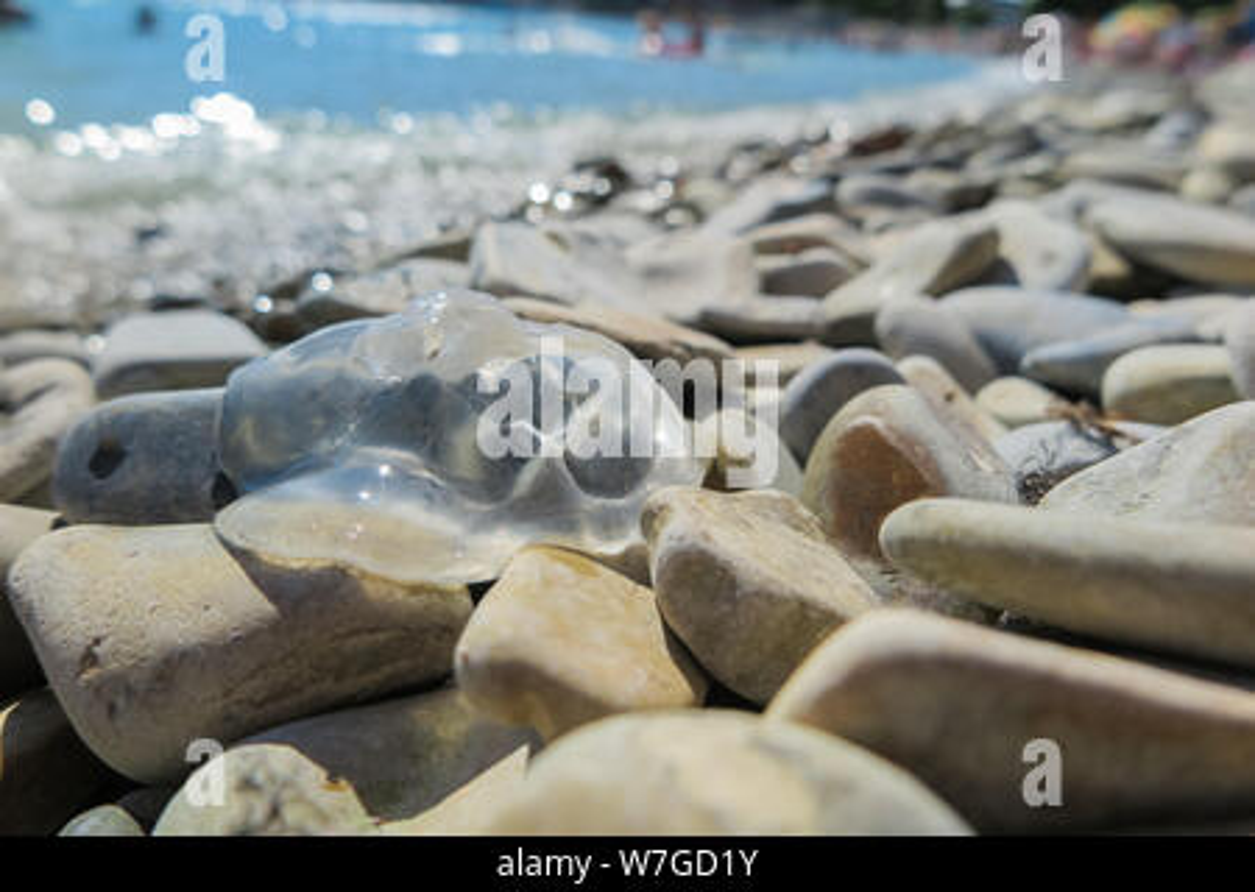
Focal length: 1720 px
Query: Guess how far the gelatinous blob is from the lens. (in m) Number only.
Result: 0.313
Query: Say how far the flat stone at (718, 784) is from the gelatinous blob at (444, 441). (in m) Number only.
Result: 0.116
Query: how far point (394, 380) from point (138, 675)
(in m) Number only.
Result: 0.074
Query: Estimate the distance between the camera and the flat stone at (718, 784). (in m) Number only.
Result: 0.215
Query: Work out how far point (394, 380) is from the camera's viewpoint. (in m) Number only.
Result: 0.321
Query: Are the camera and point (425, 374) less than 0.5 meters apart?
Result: Yes.
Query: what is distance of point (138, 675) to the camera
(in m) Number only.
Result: 0.279
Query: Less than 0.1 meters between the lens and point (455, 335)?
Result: No.
